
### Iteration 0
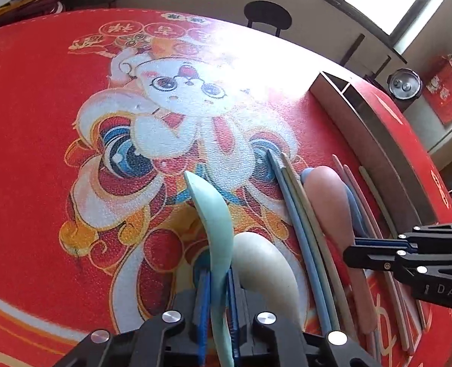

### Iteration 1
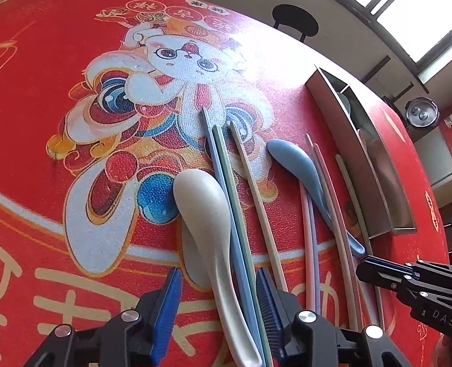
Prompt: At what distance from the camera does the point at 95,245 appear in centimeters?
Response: 12.6

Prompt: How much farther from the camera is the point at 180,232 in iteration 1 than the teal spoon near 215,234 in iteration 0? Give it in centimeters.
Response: 3.2

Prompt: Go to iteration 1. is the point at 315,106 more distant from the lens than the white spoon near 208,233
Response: Yes.

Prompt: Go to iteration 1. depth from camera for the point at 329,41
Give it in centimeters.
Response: 109.1

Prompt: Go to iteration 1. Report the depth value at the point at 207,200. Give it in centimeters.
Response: 15.2

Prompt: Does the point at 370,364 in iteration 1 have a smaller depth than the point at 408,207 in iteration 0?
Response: Yes.

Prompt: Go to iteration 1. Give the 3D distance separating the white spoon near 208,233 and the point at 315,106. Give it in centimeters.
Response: 28.8

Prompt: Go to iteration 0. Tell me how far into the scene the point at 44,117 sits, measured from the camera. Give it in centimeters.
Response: 15.6

